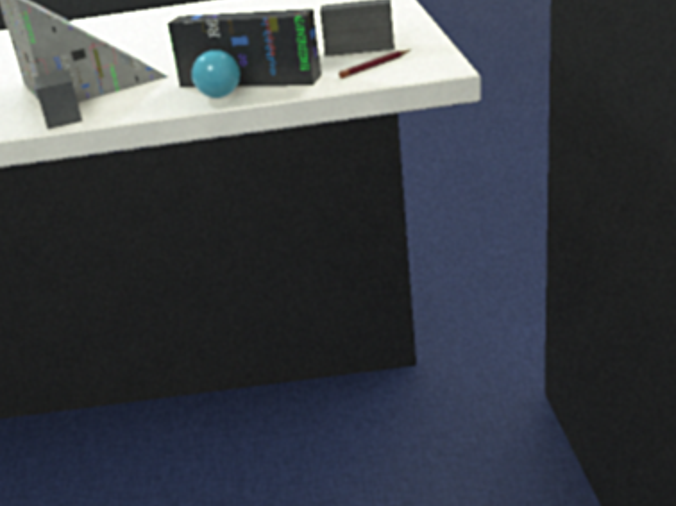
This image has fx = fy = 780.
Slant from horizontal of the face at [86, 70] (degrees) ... 90 degrees
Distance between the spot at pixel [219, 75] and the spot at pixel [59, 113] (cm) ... 17.3 centimetres
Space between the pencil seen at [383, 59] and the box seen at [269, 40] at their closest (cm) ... 2.2 centimetres
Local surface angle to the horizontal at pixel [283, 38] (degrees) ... 90 degrees
